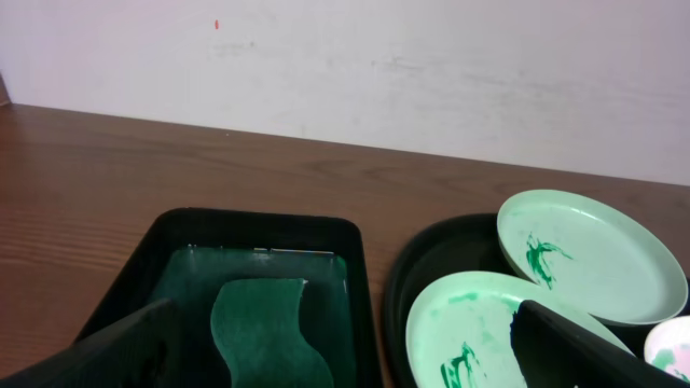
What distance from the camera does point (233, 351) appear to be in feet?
0.799

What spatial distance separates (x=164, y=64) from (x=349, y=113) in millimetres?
303

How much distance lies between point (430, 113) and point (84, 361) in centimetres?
57.5

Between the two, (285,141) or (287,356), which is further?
(285,141)

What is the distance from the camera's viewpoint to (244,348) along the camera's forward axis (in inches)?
9.72

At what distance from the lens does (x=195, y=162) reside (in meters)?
0.500

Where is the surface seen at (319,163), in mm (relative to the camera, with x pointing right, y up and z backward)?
(-44, 49, -546)

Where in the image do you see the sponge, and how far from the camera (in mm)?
(264, 334), 254 mm

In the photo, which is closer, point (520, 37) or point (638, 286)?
point (638, 286)

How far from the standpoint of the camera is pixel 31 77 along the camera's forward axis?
0.567m

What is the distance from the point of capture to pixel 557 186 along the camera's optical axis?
0.581m

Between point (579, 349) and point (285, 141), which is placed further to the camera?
point (285, 141)

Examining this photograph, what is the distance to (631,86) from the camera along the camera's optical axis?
1.805 ft

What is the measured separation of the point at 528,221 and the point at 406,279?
18.7 cm

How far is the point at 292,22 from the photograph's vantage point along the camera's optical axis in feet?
1.672

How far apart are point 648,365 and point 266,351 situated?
0.748 feet

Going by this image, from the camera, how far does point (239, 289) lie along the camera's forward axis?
280 mm

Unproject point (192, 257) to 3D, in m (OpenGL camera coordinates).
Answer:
(-0.151, -0.060, -0.338)
